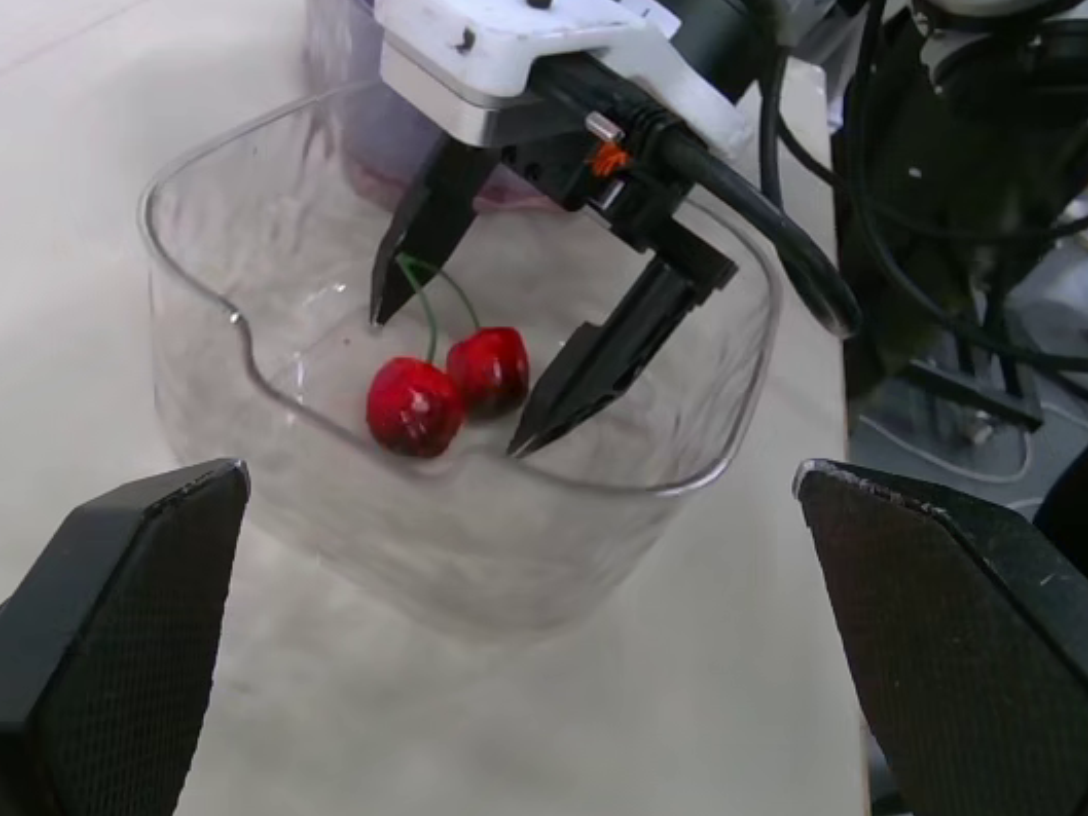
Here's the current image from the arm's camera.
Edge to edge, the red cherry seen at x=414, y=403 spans 3 cm.
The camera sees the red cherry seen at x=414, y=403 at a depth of 25 cm.
